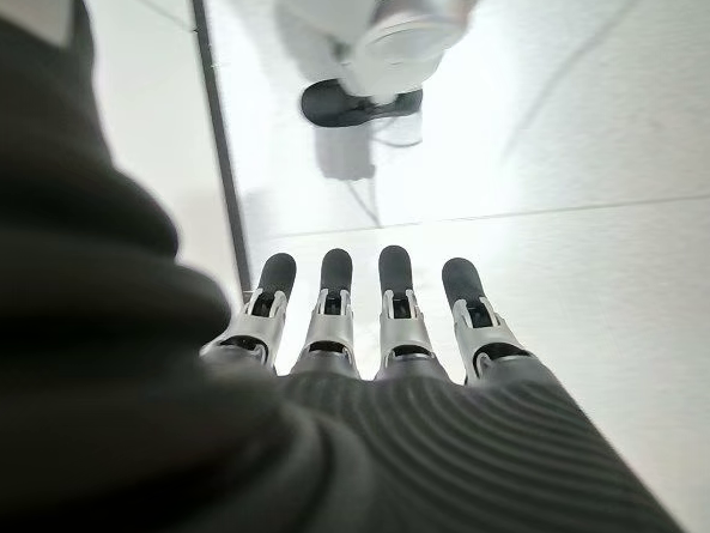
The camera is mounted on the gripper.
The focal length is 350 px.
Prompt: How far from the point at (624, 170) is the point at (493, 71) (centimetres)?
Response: Around 22.5 centimetres

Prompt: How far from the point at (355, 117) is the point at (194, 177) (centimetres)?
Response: Around 23.7 centimetres

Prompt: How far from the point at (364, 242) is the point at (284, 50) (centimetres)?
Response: Around 31.1 centimetres

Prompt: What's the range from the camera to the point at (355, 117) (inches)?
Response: Around 19.9 inches

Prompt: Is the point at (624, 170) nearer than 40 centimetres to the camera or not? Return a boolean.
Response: False

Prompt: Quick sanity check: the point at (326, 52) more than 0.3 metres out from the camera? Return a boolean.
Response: True

